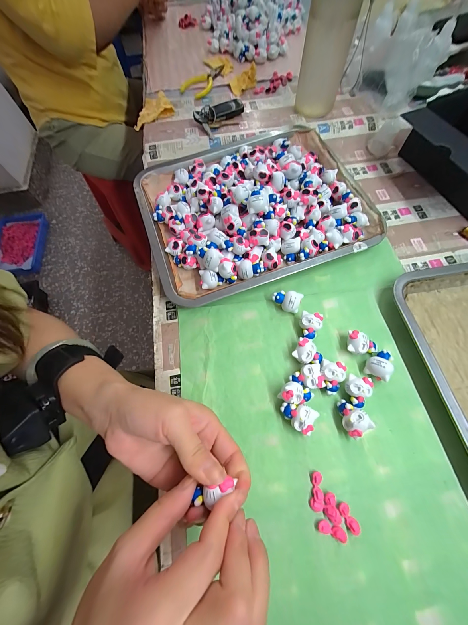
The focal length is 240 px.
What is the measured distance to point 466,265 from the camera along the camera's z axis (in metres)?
0.30

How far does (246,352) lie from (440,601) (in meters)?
0.26

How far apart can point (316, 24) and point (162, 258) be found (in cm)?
40.3

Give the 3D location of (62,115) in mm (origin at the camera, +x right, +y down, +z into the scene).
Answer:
(-479, -550, 668)

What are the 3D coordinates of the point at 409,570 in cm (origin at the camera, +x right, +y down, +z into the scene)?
(14.8, 21.7, 20.2)

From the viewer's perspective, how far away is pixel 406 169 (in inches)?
15.61

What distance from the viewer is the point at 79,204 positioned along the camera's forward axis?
1.56 m

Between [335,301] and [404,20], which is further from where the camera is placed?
[404,20]

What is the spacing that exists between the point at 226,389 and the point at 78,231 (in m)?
1.59

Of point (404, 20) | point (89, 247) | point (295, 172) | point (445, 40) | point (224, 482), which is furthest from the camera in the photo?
point (89, 247)

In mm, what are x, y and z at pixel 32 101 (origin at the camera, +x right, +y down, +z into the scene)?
(-544, -567, 645)

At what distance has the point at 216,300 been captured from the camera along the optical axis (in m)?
0.30

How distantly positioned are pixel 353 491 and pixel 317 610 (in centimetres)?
9.1

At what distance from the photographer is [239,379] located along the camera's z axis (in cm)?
26.6

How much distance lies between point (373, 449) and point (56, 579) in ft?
1.03

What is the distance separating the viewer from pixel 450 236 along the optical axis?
0.34 meters

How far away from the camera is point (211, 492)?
156mm

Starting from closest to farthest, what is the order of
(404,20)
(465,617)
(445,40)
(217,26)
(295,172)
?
(465,617), (295,172), (445,40), (404,20), (217,26)

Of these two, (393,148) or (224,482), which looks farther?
(393,148)

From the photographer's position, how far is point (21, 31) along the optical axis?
1.728 ft

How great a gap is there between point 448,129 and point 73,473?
2.127ft

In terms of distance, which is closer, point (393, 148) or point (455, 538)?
point (455, 538)

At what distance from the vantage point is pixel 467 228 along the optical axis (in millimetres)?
334
